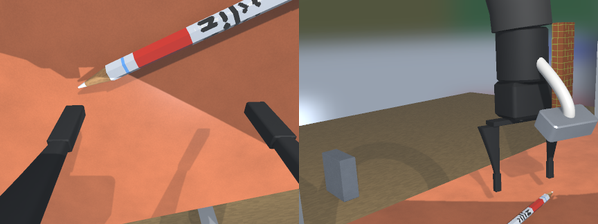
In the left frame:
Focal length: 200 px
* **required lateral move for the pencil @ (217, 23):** Right
